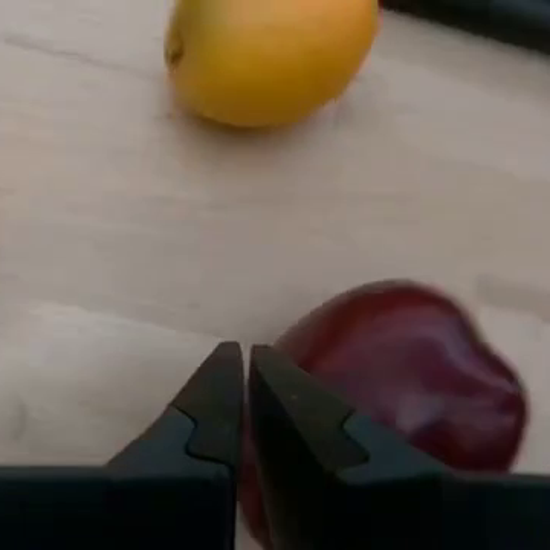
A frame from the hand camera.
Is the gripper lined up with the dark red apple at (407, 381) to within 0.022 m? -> No.
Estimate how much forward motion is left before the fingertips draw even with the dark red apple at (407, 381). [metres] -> Approximately 0.018 m.
